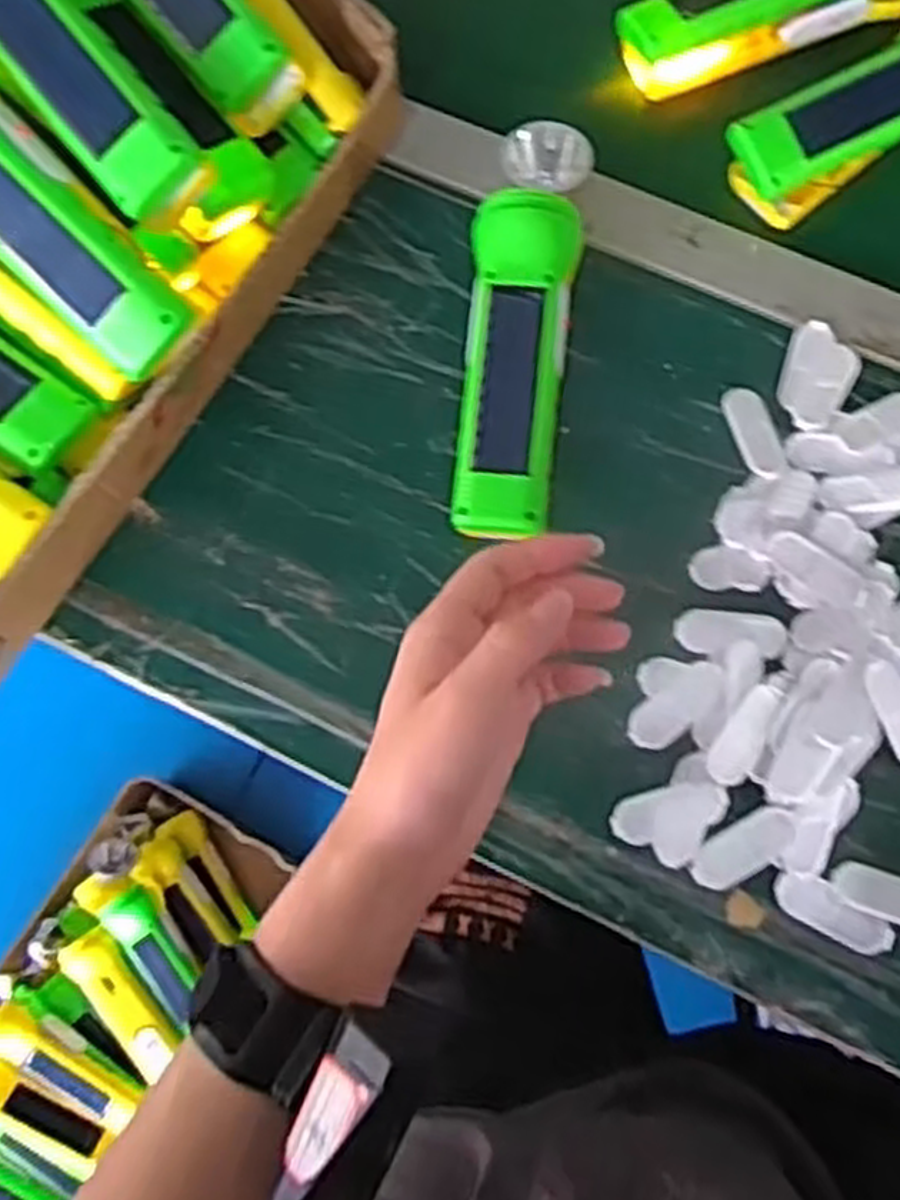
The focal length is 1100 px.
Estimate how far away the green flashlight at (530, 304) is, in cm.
53.7
